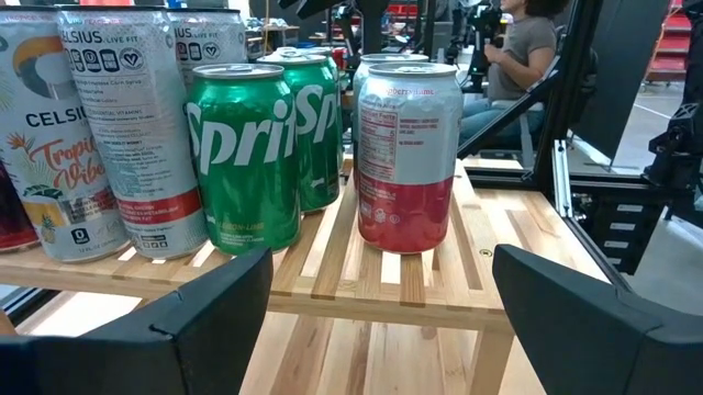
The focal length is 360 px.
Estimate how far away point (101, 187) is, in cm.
23.2
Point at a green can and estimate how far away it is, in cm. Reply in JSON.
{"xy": [240, 108], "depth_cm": 19.8}
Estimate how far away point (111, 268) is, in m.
0.24
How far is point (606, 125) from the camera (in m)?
3.34
